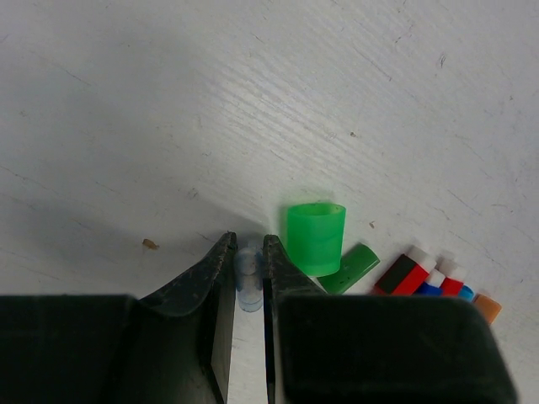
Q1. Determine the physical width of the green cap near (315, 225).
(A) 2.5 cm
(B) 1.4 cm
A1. A

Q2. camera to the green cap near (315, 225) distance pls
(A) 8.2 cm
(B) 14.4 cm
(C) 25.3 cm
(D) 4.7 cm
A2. B

